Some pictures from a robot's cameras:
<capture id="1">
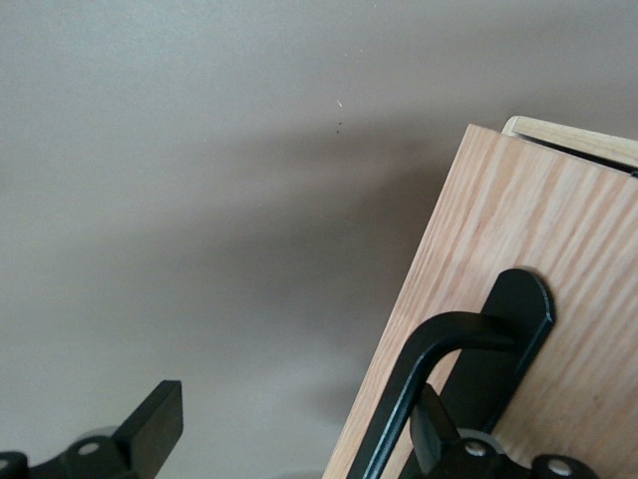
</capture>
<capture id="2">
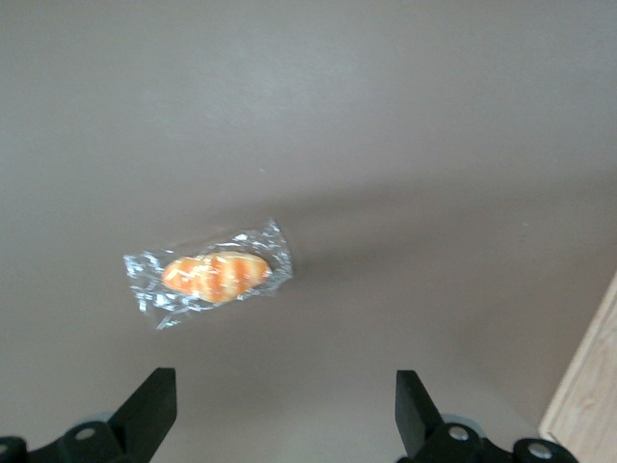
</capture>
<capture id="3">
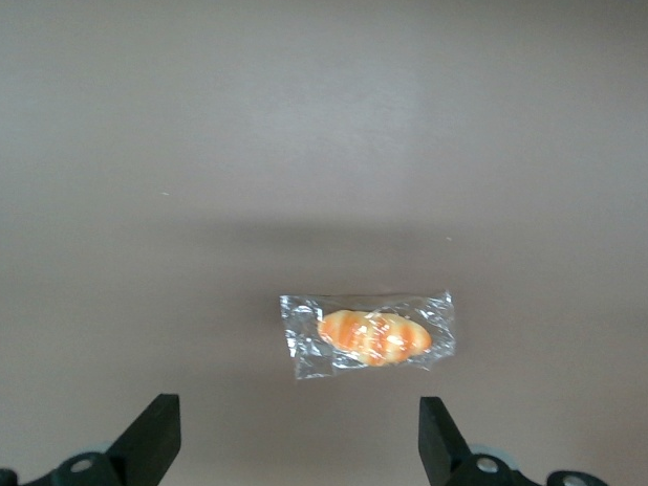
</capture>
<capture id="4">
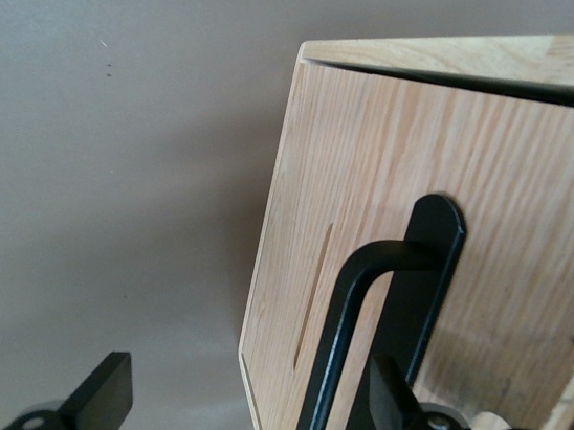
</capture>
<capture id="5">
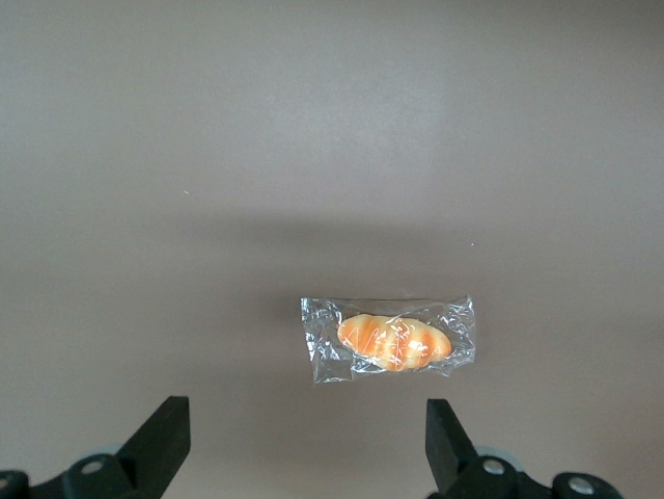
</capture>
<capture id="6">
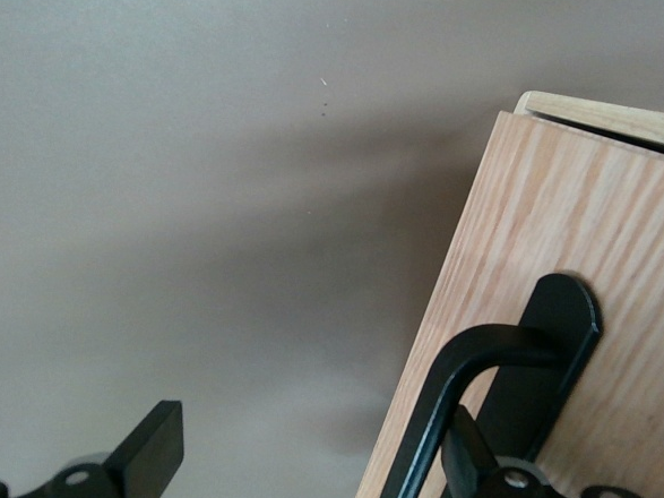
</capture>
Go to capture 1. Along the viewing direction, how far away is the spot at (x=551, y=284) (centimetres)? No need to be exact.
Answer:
13cm
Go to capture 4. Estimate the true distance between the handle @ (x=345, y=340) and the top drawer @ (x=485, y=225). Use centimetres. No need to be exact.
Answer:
6cm
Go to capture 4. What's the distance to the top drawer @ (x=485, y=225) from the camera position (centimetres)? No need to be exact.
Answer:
13cm
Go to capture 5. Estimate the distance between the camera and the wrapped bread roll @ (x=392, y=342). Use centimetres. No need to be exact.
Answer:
45cm
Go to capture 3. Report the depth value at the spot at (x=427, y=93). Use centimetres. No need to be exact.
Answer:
44cm
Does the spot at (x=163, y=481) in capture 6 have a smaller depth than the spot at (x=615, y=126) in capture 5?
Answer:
yes
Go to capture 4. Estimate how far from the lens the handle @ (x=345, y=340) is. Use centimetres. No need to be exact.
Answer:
15cm
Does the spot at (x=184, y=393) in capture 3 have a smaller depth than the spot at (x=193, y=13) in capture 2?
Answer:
no
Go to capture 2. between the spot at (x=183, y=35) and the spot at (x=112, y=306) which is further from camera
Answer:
the spot at (x=112, y=306)
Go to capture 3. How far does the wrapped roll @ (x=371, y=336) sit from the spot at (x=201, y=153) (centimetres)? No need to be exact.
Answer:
28cm
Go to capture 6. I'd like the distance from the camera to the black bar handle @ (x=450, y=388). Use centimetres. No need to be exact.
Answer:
13cm
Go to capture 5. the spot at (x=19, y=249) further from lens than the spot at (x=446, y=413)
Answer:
yes
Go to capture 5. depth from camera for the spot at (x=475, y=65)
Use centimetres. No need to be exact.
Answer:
42cm
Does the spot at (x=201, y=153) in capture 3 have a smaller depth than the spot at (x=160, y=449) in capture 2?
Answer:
yes
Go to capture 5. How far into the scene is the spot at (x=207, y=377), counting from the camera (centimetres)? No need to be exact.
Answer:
50cm
